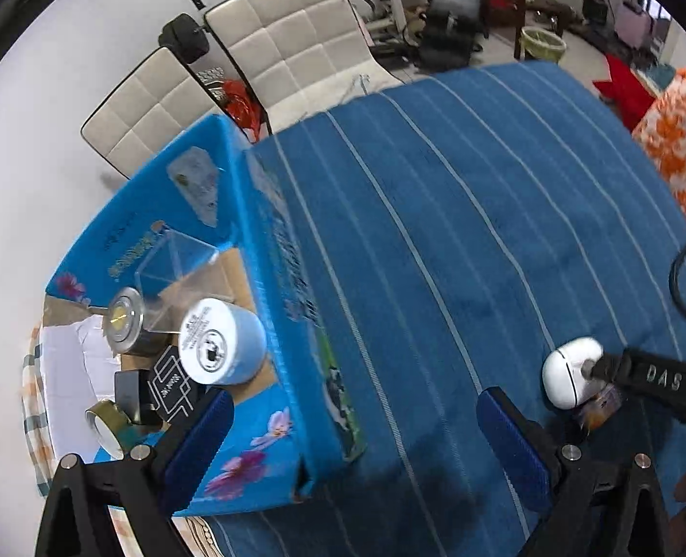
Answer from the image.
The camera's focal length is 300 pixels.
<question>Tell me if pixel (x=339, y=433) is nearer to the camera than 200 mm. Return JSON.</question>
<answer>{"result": true}</answer>
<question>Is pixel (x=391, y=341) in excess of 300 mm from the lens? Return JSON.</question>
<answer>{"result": false}</answer>
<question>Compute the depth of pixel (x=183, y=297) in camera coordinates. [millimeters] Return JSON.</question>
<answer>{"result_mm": 279}</answer>
